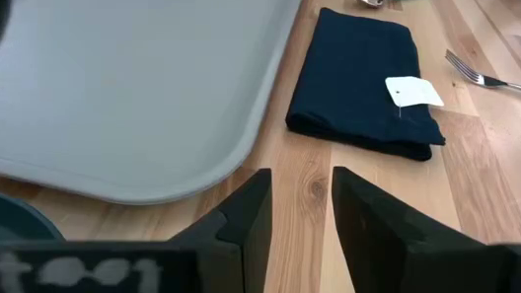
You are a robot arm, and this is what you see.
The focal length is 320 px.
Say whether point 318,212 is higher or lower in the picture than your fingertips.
lower

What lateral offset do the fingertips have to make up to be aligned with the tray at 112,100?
left: 5.6 inches

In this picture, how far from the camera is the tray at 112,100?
10.2 inches

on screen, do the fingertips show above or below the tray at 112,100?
below

